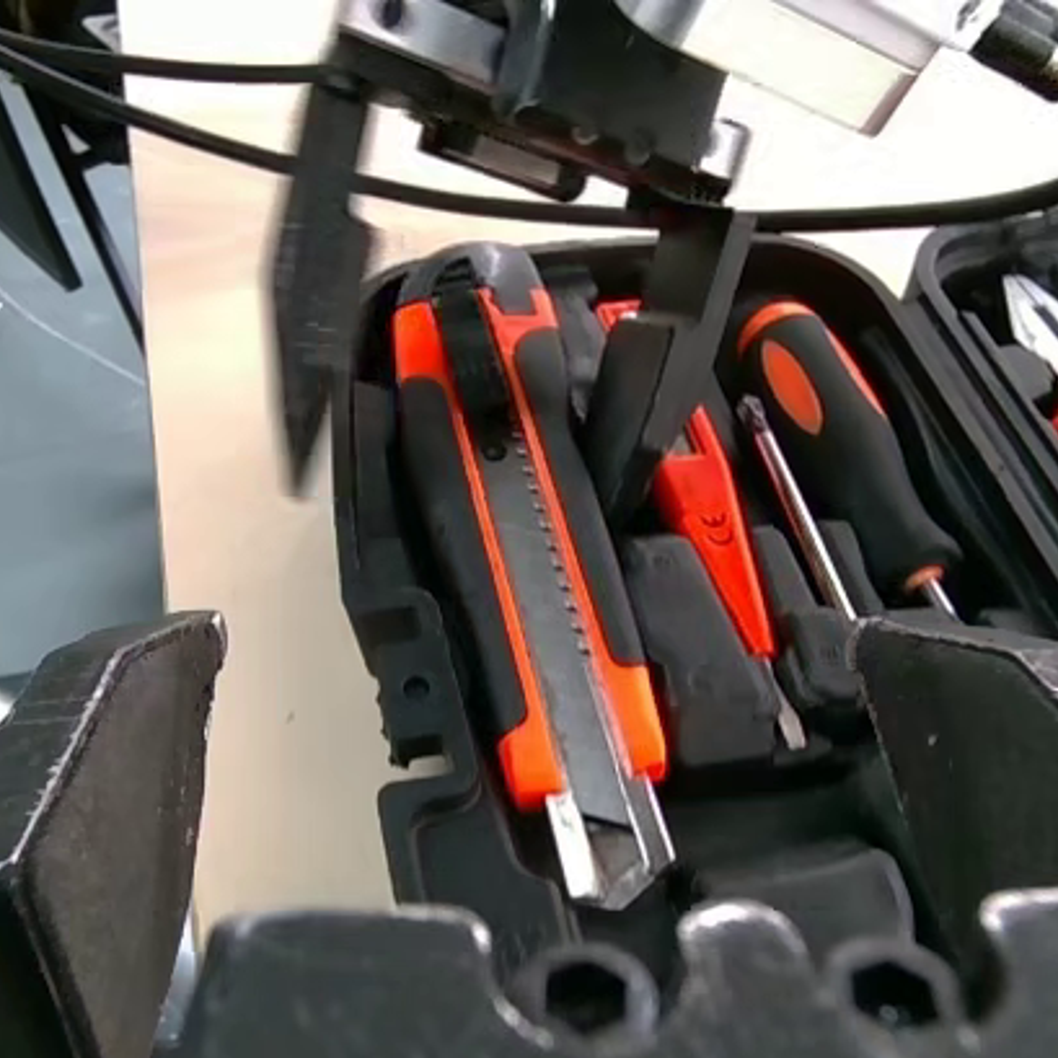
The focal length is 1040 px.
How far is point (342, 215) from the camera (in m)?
0.179
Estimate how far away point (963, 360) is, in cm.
24.5
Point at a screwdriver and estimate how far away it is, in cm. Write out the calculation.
Position in the image: (831, 425)
Opposite edges: (804, 490), (896, 437)
Size in the image = √((896 − 804)² + (490 − 437)²) = 106 px
Physical size ≈ 2.3 cm
Depth = focal length × physical size ÷ size in the image = 1040 × 2.3 ÷ 106 = 22.6 cm
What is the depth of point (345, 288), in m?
0.181
